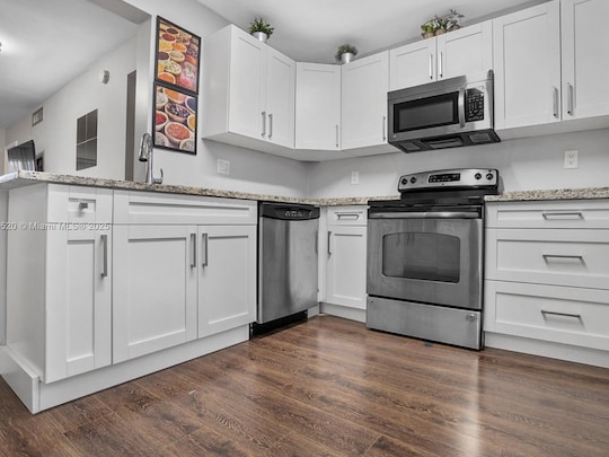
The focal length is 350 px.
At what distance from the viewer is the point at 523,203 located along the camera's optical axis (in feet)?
6.46

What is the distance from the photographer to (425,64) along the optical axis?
8.24 feet

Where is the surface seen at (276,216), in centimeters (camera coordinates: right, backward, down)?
(-18, -243, -8)

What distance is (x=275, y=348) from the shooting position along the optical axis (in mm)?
2139

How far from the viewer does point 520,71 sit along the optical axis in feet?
7.04

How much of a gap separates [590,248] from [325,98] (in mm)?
2172

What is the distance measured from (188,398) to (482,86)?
244 centimetres

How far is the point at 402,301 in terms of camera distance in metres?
2.38

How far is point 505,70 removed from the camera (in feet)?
7.21

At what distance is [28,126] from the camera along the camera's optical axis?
231 inches

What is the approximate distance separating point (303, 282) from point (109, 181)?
4.89 feet

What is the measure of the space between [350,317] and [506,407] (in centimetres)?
151

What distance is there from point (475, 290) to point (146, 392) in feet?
5.98

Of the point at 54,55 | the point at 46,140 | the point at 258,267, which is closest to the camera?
the point at 258,267

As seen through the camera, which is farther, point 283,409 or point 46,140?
point 46,140

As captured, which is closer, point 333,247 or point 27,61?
point 333,247

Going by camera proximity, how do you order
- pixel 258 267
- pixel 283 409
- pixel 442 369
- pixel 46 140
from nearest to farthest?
pixel 283 409
pixel 442 369
pixel 258 267
pixel 46 140

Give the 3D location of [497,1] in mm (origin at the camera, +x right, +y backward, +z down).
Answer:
(1406, -2475, -1645)

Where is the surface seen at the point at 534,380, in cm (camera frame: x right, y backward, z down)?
(109, -162, 72)

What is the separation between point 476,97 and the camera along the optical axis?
88.9 inches

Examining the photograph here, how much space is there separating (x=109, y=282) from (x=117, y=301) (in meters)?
0.10

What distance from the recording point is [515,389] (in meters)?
1.53

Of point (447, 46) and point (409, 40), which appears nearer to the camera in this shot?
point (447, 46)
